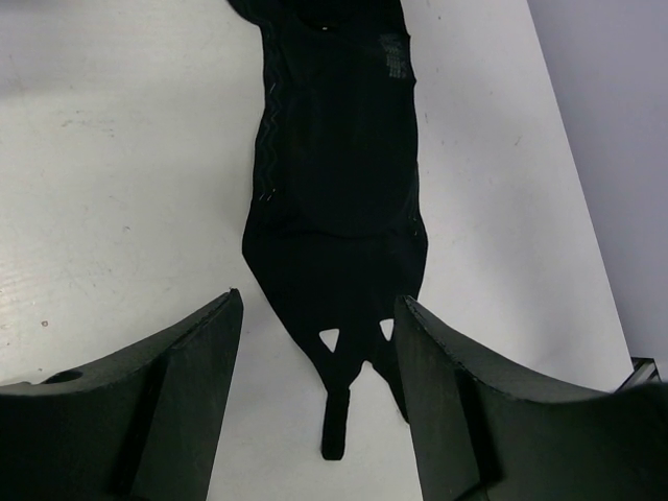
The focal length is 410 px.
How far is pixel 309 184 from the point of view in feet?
0.966

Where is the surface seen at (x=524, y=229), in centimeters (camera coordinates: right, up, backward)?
(21.5, 2.7, -45.5)

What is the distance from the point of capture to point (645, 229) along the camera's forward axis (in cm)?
53.9

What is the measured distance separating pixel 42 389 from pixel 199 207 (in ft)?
0.679

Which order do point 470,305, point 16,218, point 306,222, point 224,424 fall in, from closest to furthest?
point 16,218
point 224,424
point 306,222
point 470,305

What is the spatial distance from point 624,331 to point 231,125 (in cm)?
62.0

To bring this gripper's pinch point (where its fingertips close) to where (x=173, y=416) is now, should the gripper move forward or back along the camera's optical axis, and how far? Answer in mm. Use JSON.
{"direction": "back", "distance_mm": 60}

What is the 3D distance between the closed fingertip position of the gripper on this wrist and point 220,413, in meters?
0.049

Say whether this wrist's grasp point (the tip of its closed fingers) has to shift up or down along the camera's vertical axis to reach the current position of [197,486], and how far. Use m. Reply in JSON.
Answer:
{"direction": "down", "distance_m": 0.043}

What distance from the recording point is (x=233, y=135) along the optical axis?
0.914 feet

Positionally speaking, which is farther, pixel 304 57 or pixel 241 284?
pixel 304 57

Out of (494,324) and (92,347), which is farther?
(494,324)

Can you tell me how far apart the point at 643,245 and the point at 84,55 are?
654 mm

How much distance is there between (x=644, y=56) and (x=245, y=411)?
1.982 feet

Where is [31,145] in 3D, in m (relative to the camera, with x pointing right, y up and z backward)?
(-0.160, 0.057, -0.215)

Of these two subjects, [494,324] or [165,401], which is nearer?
[165,401]

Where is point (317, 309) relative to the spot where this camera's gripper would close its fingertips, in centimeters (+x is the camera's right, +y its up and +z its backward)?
(-0.5, -2.2, -14.3)

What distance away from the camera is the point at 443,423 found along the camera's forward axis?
0.283 feet

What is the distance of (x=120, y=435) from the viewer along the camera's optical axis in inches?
2.66

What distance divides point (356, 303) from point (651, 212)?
465 mm

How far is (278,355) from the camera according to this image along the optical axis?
27.3 cm

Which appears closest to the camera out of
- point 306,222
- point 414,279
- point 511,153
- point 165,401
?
point 165,401

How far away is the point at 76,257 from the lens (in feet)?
0.716

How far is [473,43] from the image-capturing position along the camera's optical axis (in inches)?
17.91

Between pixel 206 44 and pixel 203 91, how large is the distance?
0.036 metres

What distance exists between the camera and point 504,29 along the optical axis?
496 millimetres

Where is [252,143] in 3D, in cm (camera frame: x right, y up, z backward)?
(-5.6, 7.7, -28.6)
